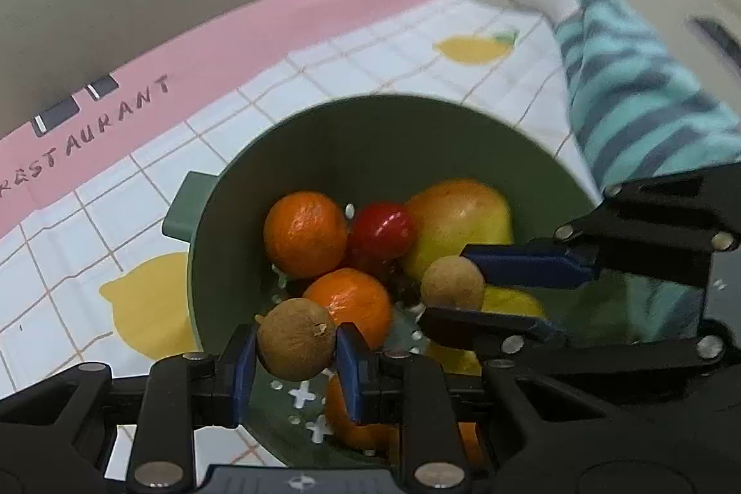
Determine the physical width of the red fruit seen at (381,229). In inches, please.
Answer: 1.2 inches
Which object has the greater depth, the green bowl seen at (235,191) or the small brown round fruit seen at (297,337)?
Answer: The green bowl
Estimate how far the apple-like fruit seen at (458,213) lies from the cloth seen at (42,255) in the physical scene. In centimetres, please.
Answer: 25.2 centimetres
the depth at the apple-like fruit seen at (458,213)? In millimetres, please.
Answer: 223 millimetres
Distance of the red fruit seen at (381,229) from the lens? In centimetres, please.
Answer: 22.3 centimetres
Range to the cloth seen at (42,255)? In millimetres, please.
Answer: 278 millimetres
